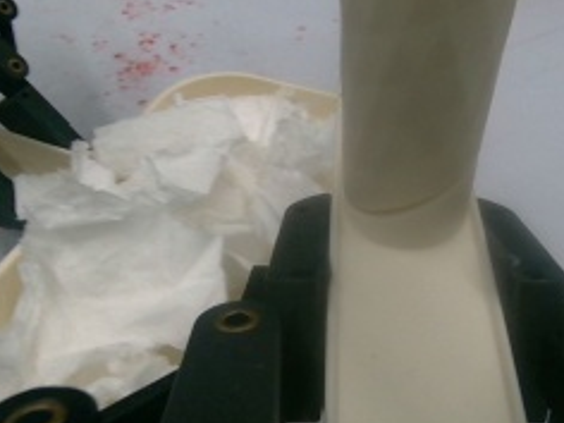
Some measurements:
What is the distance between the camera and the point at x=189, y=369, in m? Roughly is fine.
approximately 0.06 meters
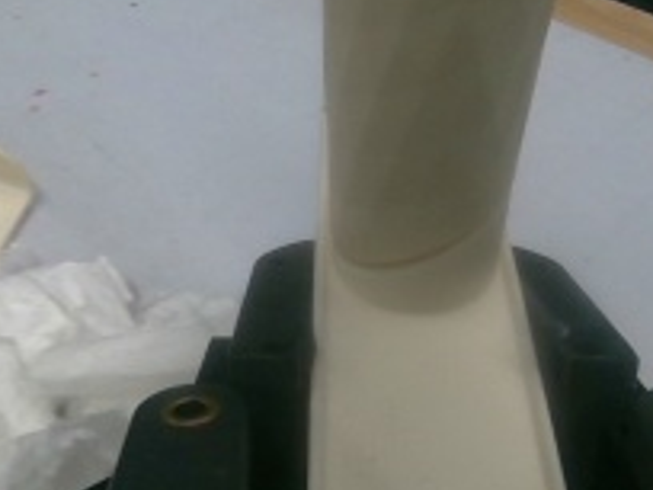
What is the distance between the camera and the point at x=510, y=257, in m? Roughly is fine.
approximately 0.10 meters
